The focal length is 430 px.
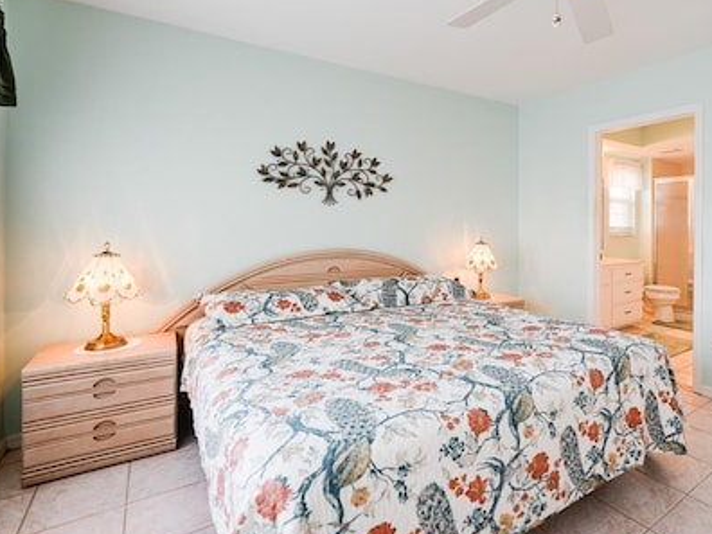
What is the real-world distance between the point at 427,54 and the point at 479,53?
390mm

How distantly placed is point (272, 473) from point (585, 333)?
1.67 metres

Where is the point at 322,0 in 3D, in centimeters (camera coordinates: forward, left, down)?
(239, 17, -152)

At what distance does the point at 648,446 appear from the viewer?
6.37 ft

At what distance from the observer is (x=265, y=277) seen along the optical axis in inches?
128

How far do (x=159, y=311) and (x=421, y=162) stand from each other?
7.53ft

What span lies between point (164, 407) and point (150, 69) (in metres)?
2.04

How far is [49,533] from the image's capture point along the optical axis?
216cm

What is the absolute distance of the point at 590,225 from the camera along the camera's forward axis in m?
3.57

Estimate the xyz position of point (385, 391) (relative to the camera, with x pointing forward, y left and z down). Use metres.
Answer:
(1.66, -0.13, 0.45)

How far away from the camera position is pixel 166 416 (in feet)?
8.82

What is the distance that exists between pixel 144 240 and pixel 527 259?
3.35 m

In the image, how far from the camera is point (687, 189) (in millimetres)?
4995

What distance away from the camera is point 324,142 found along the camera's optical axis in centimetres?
340

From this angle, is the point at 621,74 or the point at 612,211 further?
the point at 612,211

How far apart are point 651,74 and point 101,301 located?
4.04 m

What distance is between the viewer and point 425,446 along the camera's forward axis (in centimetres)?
140

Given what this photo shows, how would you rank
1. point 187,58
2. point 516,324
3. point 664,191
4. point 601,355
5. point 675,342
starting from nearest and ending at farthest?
point 601,355
point 516,324
point 187,58
point 675,342
point 664,191

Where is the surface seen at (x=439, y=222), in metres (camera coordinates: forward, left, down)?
(3.93, -0.81, -0.43)

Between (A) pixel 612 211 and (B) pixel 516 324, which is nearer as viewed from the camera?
(B) pixel 516 324

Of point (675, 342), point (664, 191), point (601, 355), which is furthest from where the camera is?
point (664, 191)

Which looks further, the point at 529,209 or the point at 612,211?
the point at 612,211

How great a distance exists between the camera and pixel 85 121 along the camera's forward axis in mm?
2836
